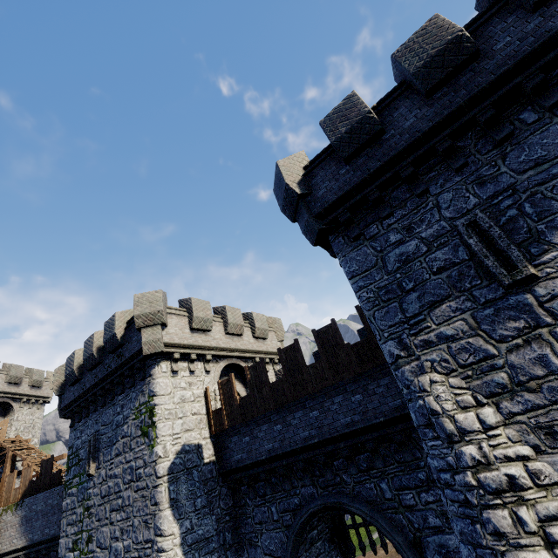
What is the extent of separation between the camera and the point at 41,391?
31875mm

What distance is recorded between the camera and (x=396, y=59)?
784cm

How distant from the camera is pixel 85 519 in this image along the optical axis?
531 inches

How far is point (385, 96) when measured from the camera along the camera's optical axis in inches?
330

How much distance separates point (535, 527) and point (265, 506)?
9.90 metres

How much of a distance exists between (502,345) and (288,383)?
7.66 metres

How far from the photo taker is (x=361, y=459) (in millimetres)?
9727

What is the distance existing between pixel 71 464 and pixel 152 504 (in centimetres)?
855

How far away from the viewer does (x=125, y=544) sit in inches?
443

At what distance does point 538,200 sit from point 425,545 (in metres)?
9.73

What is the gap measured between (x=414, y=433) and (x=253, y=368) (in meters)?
6.77

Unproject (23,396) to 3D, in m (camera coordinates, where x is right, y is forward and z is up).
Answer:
(-27.36, 29.83, -12.54)

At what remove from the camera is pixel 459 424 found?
557 centimetres

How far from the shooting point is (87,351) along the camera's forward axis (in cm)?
1589

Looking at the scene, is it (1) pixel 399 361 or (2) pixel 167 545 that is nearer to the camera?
(1) pixel 399 361

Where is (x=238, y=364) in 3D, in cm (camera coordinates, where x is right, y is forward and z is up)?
(-251, 1725, -526)

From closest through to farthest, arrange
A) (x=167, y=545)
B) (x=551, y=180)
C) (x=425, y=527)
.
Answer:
(x=551, y=180)
(x=425, y=527)
(x=167, y=545)

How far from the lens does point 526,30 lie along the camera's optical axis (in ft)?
21.1

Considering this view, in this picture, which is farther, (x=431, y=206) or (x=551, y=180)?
(x=431, y=206)

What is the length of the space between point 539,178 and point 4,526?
33.0m

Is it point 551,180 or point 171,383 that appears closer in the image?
point 551,180

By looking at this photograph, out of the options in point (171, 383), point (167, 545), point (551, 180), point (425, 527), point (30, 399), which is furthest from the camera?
point (30, 399)

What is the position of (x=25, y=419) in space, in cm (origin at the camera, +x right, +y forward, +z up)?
(-2694, 2967, -1498)
